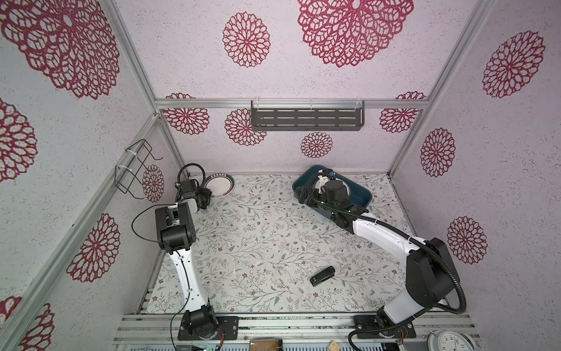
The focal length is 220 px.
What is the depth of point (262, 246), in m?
0.96
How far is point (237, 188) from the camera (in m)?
1.19
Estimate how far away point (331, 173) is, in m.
0.76
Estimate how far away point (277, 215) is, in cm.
106.6
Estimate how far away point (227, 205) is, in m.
1.11
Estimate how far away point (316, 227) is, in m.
1.02
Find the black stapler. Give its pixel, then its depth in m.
(330, 271), 0.848 m
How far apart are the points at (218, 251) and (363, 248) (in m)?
0.63
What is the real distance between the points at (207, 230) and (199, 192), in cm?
18.2
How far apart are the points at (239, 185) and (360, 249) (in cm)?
68.9
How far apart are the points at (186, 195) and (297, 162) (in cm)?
62.1
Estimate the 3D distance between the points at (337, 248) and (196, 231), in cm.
64.1
